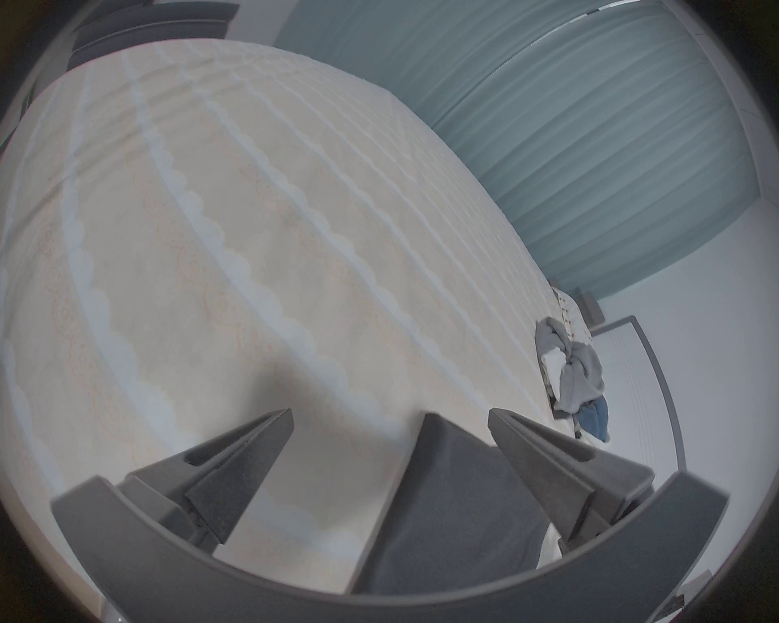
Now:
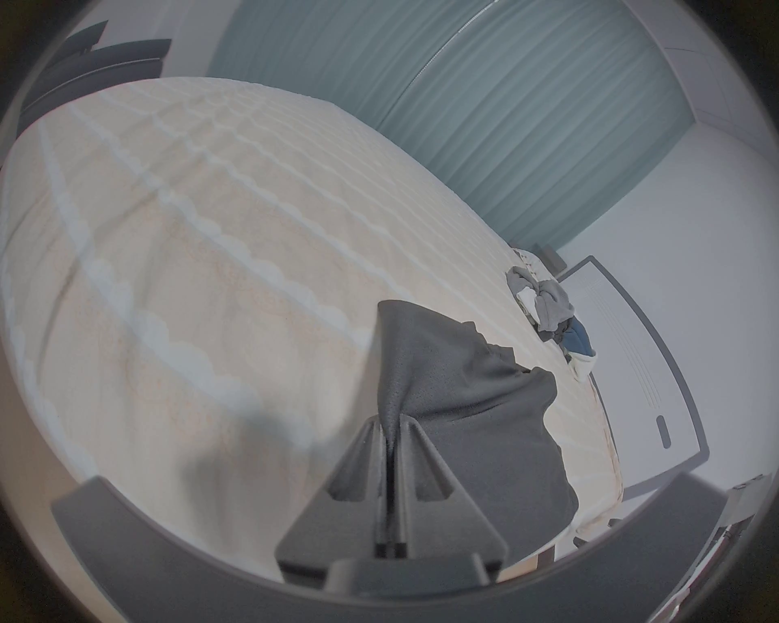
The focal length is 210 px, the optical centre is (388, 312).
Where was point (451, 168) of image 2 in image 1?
[505, 186]
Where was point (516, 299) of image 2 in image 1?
[539, 363]
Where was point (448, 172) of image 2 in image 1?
[501, 189]
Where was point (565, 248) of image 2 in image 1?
[607, 299]
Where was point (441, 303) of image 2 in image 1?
[403, 386]
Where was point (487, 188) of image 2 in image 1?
[539, 215]
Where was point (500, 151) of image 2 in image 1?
[562, 179]
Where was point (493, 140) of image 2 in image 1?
[556, 165]
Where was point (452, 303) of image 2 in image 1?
[429, 383]
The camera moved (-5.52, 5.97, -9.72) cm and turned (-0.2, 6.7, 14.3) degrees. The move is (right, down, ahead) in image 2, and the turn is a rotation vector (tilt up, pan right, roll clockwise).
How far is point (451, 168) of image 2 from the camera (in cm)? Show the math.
In image 1: (505, 186)
Lens distortion: too large to triangulate
Depth ≈ 123.7 cm
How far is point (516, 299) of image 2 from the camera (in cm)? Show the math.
In image 1: (539, 363)
Lens distortion: too large to triangulate
Depth ≈ 50.2 cm
